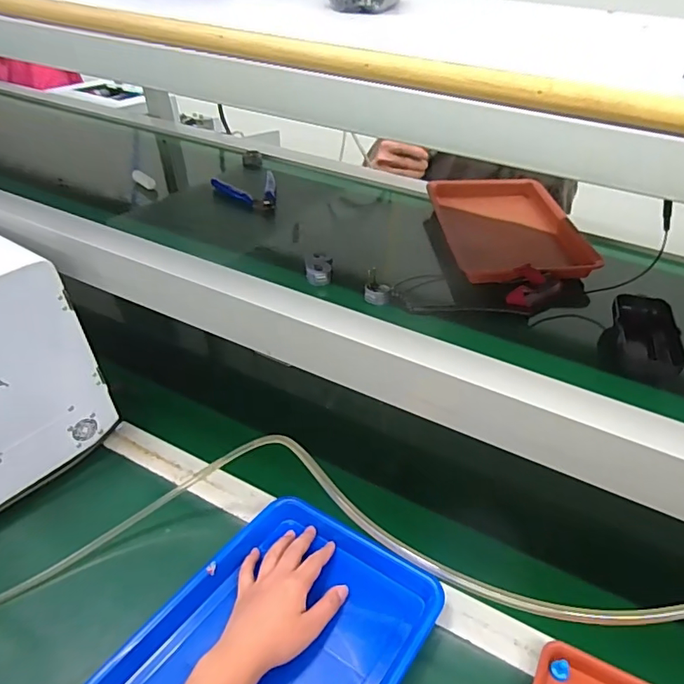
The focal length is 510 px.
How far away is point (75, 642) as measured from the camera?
0.59 metres

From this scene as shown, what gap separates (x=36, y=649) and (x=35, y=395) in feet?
0.97

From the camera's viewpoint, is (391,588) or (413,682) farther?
(391,588)

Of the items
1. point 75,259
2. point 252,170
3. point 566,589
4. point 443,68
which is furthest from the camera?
point 252,170

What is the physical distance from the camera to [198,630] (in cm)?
53.4

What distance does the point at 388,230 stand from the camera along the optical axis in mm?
1118

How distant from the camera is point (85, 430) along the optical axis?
729mm

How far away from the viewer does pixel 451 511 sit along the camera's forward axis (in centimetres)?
78.0

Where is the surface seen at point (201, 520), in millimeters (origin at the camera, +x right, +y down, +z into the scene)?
(-179, 238, 663)

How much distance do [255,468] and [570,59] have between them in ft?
1.87

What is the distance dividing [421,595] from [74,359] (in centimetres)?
51.8

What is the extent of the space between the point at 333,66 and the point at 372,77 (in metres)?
0.03

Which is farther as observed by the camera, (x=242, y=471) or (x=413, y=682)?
(x=242, y=471)

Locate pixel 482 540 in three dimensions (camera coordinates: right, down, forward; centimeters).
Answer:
(18.3, 25.8, 61.0)

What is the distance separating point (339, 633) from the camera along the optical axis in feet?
1.70

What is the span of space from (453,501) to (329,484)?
0.45 m

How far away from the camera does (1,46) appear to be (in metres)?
0.55

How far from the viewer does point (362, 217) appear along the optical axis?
113.4 centimetres

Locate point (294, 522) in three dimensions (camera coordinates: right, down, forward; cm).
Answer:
(-5.7, 23.5, 63.3)

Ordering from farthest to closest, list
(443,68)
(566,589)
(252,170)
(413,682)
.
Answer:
(252,170) > (566,589) > (413,682) > (443,68)

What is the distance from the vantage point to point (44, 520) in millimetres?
690

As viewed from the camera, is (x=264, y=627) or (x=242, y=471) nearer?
(x=264, y=627)

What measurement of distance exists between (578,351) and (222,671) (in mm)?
471
